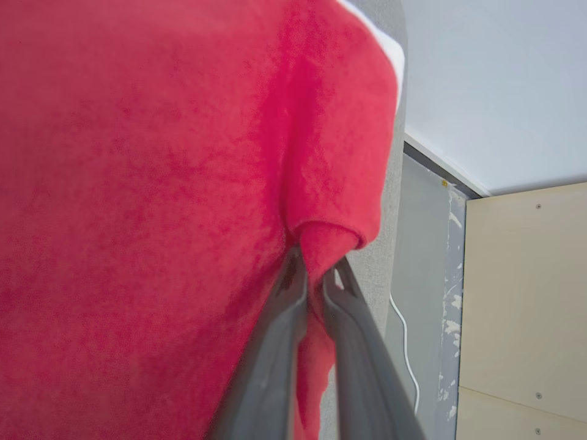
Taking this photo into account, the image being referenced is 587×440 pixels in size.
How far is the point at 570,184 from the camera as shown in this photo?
2.196 ft

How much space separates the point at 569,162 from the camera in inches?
23.87

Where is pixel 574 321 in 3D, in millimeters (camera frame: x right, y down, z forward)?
(623, 223, 567)

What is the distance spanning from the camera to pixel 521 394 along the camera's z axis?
0.610 m

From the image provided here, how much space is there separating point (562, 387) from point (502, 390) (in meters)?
0.136

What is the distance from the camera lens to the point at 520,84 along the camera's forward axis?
1.545 feet

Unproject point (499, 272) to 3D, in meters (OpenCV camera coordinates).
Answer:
(0.574, 0.145, 0.758)

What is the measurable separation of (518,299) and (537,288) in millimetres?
54

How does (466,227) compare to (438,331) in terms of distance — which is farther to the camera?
(466,227)

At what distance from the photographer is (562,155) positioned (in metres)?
0.592

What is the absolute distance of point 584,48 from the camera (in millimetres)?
386

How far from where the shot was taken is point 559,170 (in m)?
0.638

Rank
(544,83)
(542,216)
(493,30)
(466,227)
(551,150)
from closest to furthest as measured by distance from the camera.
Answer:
(493,30) → (544,83) → (551,150) → (542,216) → (466,227)

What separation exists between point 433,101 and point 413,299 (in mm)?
463

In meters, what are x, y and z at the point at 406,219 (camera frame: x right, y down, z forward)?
(0.291, -0.004, 0.742)

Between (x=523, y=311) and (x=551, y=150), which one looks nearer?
(x=551, y=150)

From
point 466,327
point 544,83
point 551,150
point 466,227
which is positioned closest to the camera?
point 544,83

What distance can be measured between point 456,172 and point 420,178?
92mm

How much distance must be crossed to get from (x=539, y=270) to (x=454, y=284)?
0.221 meters

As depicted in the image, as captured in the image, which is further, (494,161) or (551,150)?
(494,161)

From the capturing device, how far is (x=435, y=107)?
0.577 m

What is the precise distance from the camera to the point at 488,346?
710mm

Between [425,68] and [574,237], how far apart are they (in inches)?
21.69
